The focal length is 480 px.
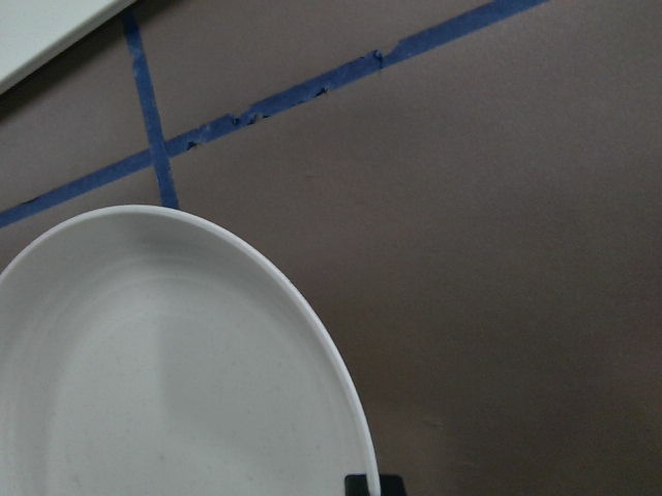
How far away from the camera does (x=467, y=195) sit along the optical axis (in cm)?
20.9

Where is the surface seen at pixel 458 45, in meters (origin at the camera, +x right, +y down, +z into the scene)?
(0.056, -0.090, 0.213)

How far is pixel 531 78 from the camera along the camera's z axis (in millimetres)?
203

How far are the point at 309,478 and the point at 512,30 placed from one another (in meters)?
0.202

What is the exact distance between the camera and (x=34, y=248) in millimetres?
191

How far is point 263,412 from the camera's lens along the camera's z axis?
186 mm

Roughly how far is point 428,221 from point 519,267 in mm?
43

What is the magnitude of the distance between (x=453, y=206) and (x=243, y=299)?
99 millimetres

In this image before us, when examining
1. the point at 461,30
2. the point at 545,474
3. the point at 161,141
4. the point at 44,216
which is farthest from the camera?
the point at 44,216

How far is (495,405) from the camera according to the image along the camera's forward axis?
0.200 meters

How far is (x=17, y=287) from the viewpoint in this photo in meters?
0.201

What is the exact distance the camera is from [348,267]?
22.4cm

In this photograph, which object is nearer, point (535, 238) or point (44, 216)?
point (535, 238)

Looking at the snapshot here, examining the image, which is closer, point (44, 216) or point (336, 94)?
point (336, 94)

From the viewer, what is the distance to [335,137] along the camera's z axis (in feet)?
0.754

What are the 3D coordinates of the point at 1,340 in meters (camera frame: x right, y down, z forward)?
(-0.146, 0.042, 0.210)

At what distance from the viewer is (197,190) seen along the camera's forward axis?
25.2 cm

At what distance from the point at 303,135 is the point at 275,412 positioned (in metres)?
0.129

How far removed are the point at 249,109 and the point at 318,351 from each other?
13.3 cm

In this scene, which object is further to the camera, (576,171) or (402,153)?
(402,153)

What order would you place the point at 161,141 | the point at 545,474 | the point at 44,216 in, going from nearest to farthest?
the point at 545,474, the point at 161,141, the point at 44,216

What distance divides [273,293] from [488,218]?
0.097 m

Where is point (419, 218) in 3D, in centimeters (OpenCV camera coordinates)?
(3.9, -1.3, 21.5)
